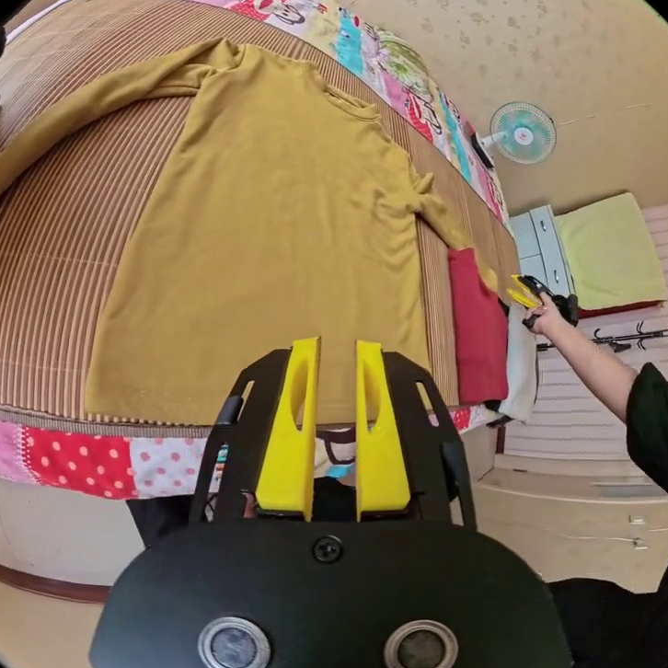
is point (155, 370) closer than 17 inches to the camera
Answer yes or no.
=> Yes
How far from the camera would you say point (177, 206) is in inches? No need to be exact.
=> Approx. 13 inches
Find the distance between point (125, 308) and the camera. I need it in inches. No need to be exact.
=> Approx. 11 inches
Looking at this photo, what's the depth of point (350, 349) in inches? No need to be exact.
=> Approx. 19 inches
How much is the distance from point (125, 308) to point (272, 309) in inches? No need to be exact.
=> Approx. 9 inches
